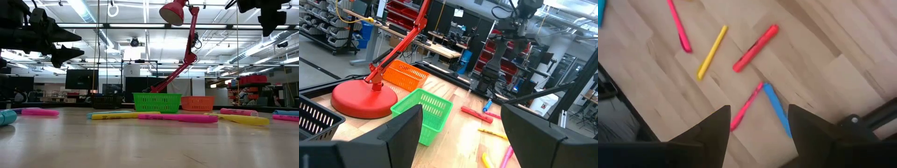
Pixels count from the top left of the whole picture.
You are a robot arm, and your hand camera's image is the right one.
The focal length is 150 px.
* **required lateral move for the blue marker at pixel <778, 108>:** Right
